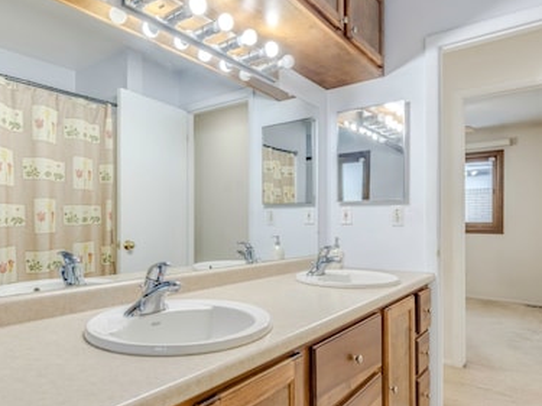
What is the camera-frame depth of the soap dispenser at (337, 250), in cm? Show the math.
Opposite edges: (335, 236), (338, 268)
Real span parallel to the image plane: about 15.4 cm
Span in pixels = sqrt((338 - 335)^2 + (268 - 236)^2) = 32 px
Focal length: about 390 px
Depth = focal length * real span / span in pixels = 390 * 15.4 / 32 = 187.7 cm
